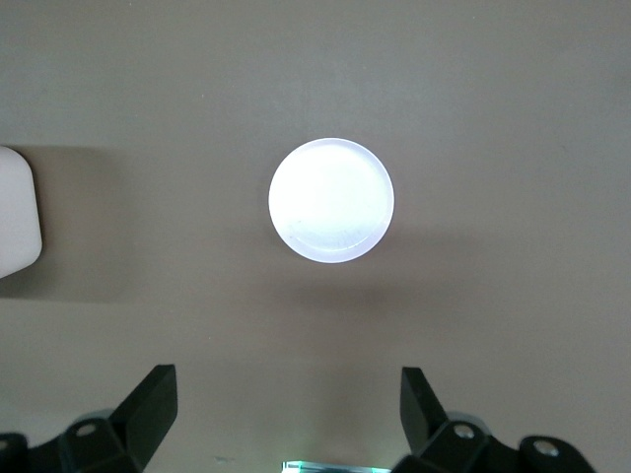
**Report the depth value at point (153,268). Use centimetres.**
Depth: 63 cm.

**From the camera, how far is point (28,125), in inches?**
Approximately 24 in.

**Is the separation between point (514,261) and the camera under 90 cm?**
Yes

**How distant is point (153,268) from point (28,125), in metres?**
I'd say 0.30 m.

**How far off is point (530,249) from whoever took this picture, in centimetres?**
58 cm or so.

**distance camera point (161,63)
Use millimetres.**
Somewhere near 566 mm.

